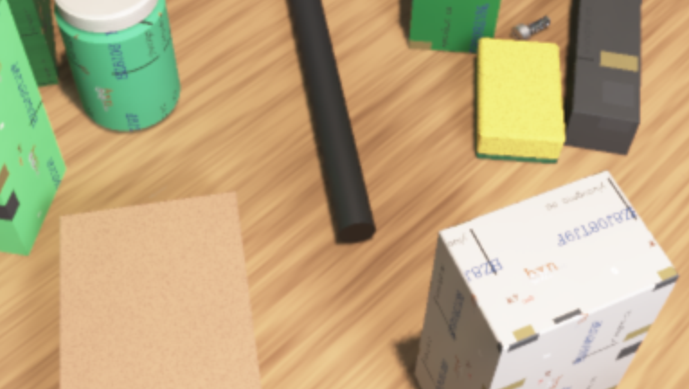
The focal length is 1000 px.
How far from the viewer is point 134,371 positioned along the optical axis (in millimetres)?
568

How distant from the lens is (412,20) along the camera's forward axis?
2.352ft

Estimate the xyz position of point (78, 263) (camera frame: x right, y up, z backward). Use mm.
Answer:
(-155, -39, -604)

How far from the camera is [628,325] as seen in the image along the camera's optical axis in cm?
48.2

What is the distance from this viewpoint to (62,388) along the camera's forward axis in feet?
1.846

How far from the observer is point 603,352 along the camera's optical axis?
499 mm

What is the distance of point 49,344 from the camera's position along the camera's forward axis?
0.613m

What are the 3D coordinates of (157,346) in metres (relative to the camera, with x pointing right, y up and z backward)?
(-0.103, -0.083, -0.576)

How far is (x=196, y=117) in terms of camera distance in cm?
70.5

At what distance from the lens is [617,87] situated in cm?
67.4

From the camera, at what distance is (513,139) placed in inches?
26.21
